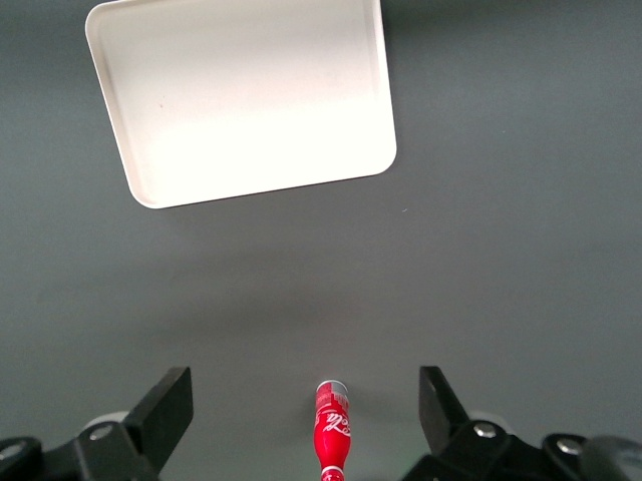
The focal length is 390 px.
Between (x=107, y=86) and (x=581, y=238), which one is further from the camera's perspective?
(x=581, y=238)

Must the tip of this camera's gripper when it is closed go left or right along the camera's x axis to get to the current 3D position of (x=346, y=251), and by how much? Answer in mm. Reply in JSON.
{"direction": "right", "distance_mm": 41}

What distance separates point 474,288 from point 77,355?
2.112ft

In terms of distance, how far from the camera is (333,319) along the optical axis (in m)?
0.61

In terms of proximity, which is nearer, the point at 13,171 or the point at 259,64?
the point at 259,64

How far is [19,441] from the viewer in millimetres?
91

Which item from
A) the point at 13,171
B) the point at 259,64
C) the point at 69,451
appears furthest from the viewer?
the point at 13,171

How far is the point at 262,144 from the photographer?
539mm

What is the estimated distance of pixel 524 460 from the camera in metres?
0.09

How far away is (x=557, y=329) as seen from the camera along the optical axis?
24.20 inches

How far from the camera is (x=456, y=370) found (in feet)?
2.07

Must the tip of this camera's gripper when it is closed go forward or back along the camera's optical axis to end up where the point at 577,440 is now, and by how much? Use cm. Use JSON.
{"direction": "back", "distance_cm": 6.6}

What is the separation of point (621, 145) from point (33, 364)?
3.158ft

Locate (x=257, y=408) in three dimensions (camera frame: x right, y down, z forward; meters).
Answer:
(-0.115, 0.282, 0.648)

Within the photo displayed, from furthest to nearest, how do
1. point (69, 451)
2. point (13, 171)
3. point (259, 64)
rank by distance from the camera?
point (13, 171)
point (259, 64)
point (69, 451)

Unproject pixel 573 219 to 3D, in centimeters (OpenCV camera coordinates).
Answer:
(36.8, -3.1, 57.0)

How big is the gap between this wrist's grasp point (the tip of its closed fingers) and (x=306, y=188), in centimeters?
42.2

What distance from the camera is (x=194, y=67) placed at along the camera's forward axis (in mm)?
513

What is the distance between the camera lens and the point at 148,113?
527 millimetres

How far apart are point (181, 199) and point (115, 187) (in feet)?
0.31

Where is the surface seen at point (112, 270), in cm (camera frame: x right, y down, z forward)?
(-32.4, 4.4, 58.5)

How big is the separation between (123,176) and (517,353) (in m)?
0.67

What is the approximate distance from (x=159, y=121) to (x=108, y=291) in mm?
273

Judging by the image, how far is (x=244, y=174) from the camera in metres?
0.55

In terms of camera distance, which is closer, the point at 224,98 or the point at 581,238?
the point at 224,98

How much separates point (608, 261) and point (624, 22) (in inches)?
13.04

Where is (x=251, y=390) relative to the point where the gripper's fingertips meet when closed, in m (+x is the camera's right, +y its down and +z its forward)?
(-0.113, 0.195, 0.484)
